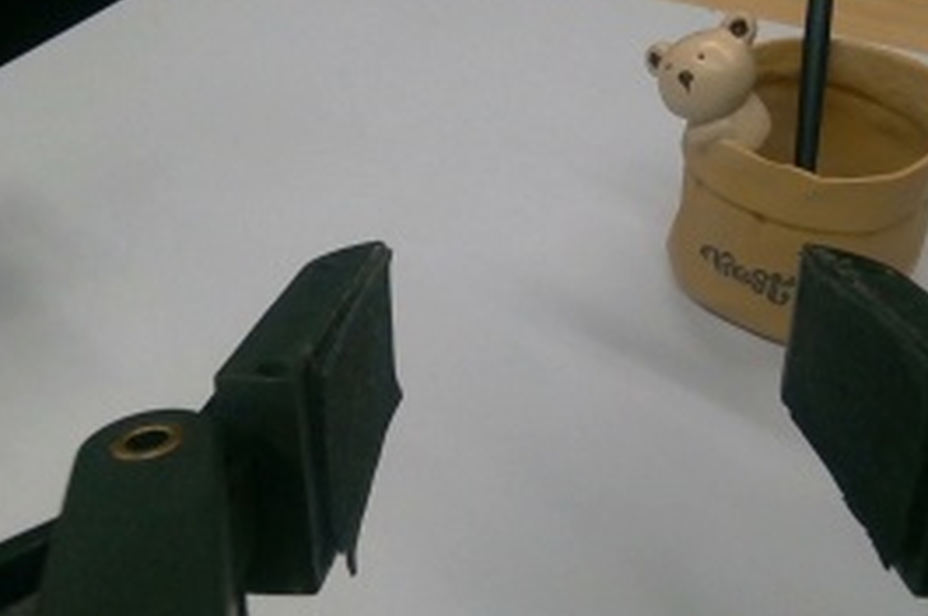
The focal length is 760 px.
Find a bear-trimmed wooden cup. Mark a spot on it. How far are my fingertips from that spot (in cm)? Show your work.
Where the fingertips would meet: pixel (591, 327), depth ≈ 11.2 cm
Bear-trimmed wooden cup: pixel (761, 204), depth ≈ 21.9 cm
Forward = object depth - fingertip depth = 21.9 - 11.2 = 10.7 cm
Right of the fingertips ≈ 5.8 cm
Down from the fingertips ≈ -2.9 cm
Straight-line distance = √(forward² + right² + down²) = √(10.7² + 5.8² + (-2.9)²) = 12.5 cm
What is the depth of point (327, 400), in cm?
7.5
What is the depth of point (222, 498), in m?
0.062
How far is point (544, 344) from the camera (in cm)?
28.0
